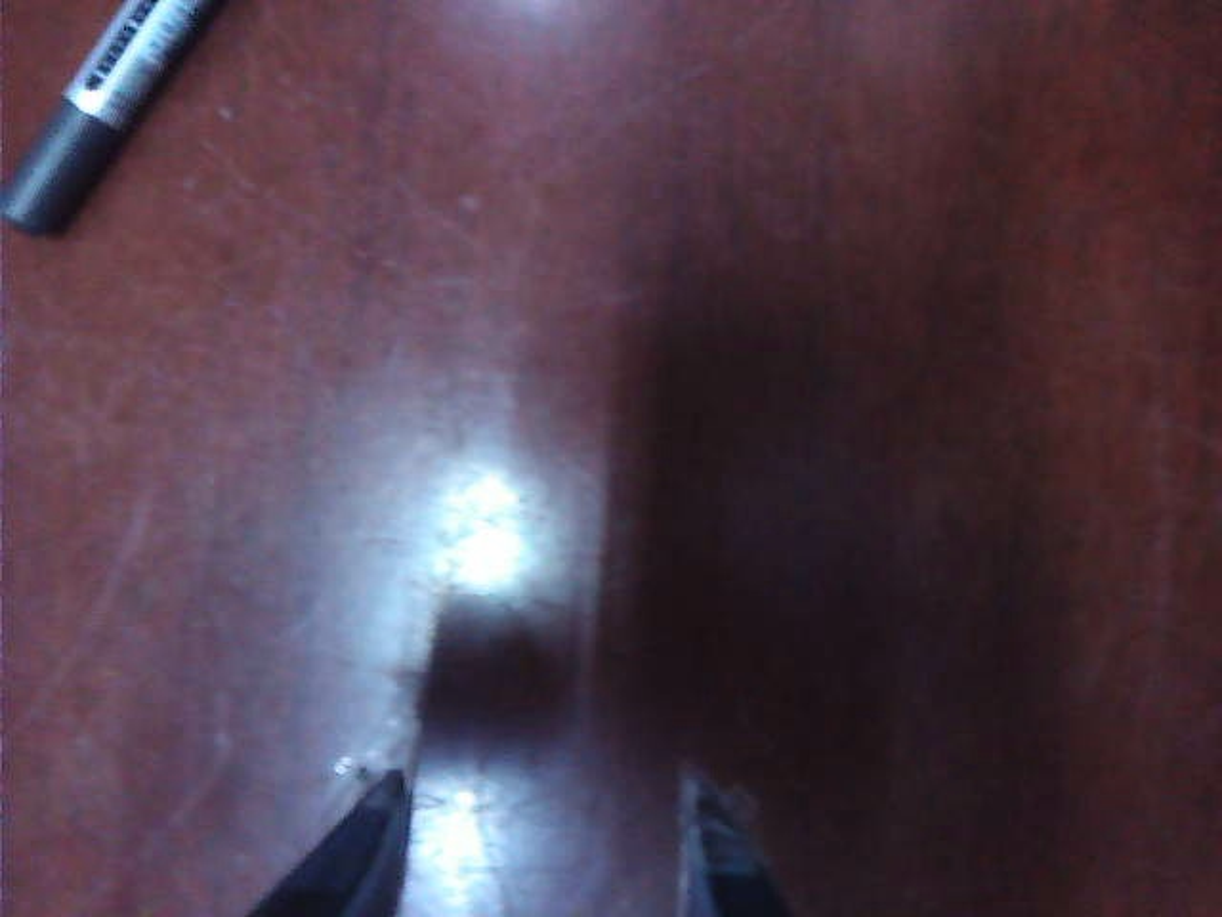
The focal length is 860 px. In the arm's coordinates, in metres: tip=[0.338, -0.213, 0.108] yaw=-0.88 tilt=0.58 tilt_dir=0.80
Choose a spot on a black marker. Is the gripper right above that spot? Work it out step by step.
Black marker: pixel (149, 33)
Where the gripper would land: (597, 697)
Gap right in the picture ≈ -0.078 m
Gap up in the picture ≈ 0.113 m
Picture right, in the arm's axes = (cos(yaw), sin(yaw)) = (cos(-0.88), sin(-0.88)) = (0.637, -0.771)
Picture up, in the arm's axes = (-sin(yaw), cos(yaw)) = (0.771, 0.637)
Move = gap right * picture right + gap up * picture up = -0.078 * (0.637, -0.771) + 0.113 * (0.771, 0.637) = (0.037, 0.132) m
Target = tip + move = (0.338, -0.213) + (0.037, 0.132) = (0.375, -0.081) m
Distance to move = sqrt(0.037^2 + 0.132^2) = 0.137 m
Lined up (within 0.02 m)? 0.137 >= 0.02, so no
